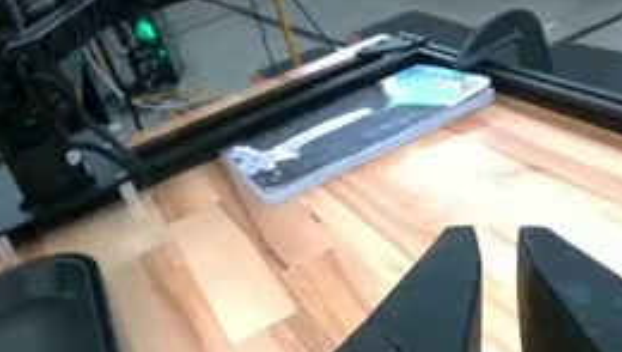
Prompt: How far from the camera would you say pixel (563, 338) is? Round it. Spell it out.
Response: Eight centimetres

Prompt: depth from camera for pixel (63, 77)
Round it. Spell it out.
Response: Sixty-eight centimetres

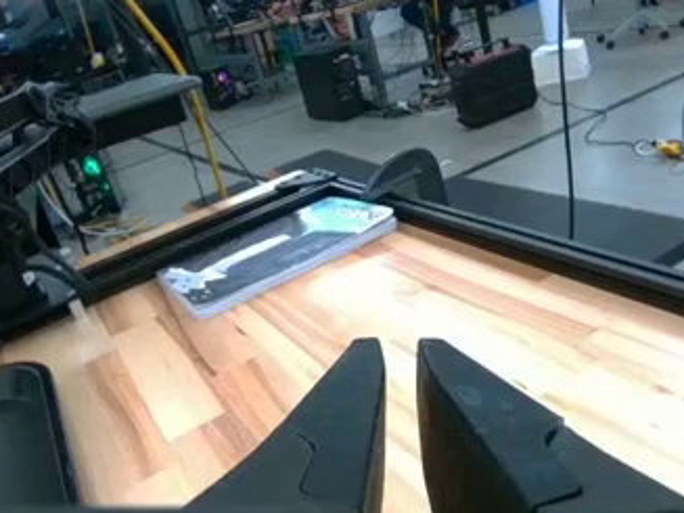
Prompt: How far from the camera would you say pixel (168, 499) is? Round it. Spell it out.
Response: Thirty-nine centimetres

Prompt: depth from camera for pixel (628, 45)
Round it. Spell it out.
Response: Five hundred sixteen centimetres

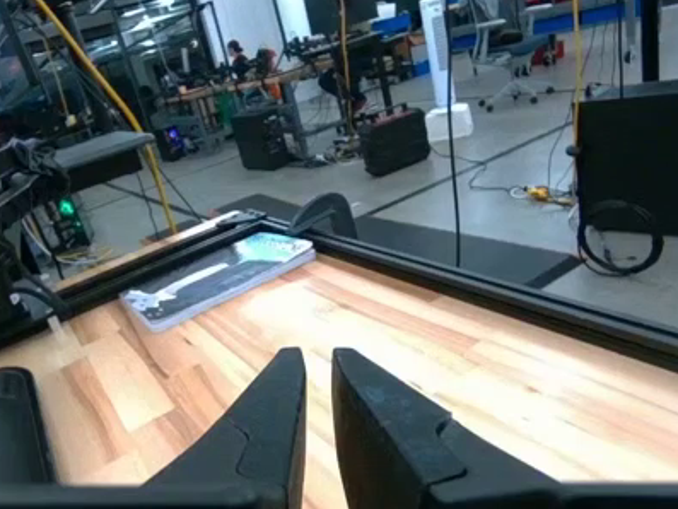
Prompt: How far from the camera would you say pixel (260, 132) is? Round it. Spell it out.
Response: Five hundred eighteen centimetres

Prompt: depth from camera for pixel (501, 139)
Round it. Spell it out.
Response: Four hundred forty-nine centimetres

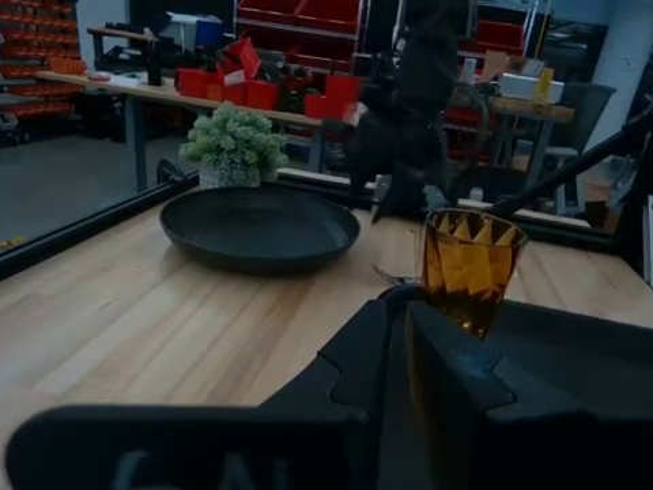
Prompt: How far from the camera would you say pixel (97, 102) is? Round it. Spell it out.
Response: Three hundred eighty-seven centimetres

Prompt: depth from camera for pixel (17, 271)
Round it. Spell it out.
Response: Forty-five centimetres

